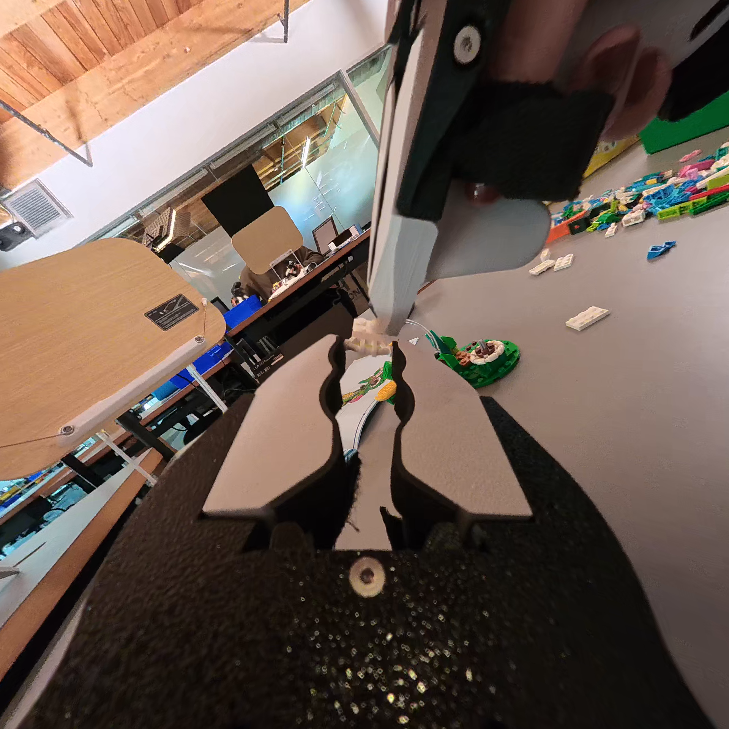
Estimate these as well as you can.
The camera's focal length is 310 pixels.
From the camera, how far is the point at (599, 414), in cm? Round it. 17
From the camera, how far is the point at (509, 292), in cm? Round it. 37
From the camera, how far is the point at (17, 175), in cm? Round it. 287
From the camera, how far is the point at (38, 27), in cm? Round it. 233
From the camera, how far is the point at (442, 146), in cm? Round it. 8
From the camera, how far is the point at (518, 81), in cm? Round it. 8
